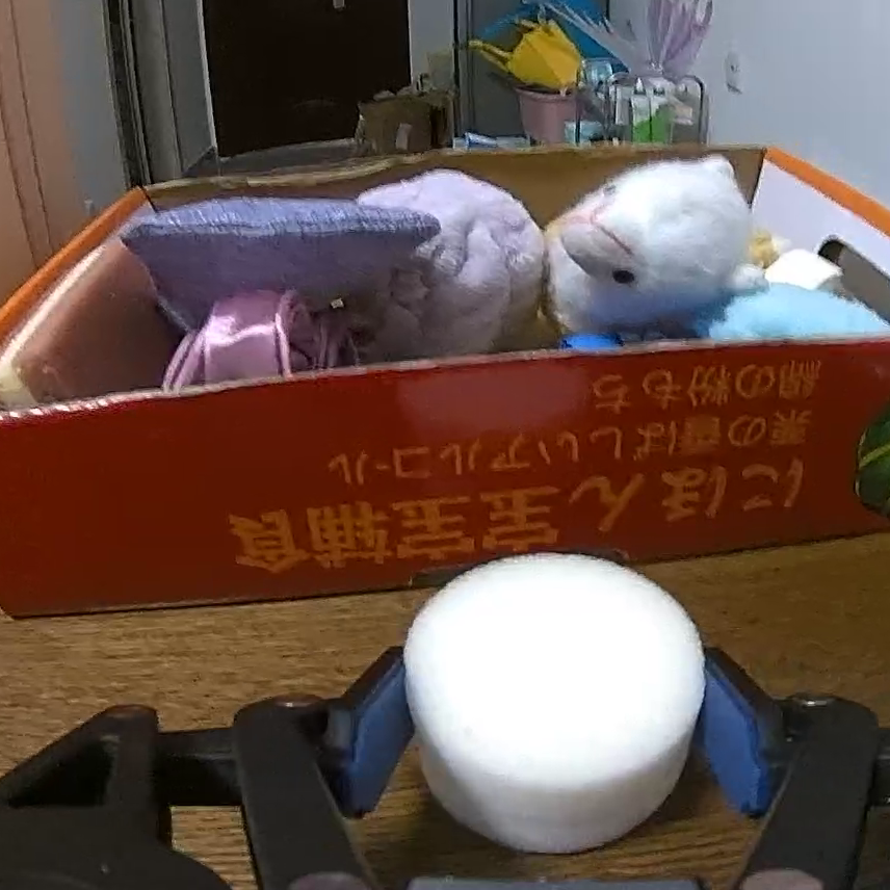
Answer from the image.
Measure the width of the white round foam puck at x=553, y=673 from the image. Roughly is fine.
0.05 meters wide.

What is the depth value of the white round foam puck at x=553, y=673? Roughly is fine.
Looks like 0.13 meters.

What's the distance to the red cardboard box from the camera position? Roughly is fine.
It's roughly 0.18 meters from the lens.

